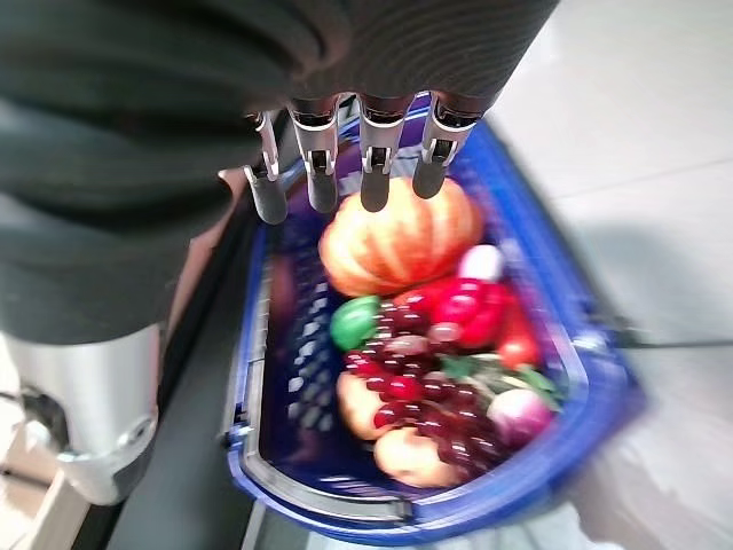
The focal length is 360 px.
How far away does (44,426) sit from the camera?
0.205 ft

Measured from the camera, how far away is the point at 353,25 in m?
0.06

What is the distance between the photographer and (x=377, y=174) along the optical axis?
0.16 meters

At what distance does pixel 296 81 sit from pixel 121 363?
5.8 cm

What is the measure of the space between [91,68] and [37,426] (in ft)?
0.20

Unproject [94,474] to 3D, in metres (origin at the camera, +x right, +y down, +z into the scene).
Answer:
(-0.051, 0.037, 0.072)

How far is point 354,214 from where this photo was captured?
45.5 cm

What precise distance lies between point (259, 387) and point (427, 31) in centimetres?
33.5

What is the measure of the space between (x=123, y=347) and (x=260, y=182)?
107mm

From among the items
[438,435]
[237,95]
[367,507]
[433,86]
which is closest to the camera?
[237,95]

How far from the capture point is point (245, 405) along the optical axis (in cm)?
33.8

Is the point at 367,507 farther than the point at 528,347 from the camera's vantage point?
No

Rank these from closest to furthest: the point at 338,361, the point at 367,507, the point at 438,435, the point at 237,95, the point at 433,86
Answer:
1. the point at 237,95
2. the point at 433,86
3. the point at 367,507
4. the point at 438,435
5. the point at 338,361

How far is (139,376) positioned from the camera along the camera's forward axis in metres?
0.07

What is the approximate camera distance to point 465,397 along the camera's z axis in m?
0.34

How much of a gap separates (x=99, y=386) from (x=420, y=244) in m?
0.41

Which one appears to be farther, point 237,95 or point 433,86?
point 433,86

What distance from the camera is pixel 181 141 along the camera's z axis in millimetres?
50

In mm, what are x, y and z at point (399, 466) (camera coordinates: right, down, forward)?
(53, 185, 381)

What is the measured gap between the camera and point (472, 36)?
2.66 inches

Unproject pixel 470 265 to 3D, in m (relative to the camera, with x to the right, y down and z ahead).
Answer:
(0.150, -0.032, 0.446)

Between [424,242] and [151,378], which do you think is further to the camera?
[424,242]
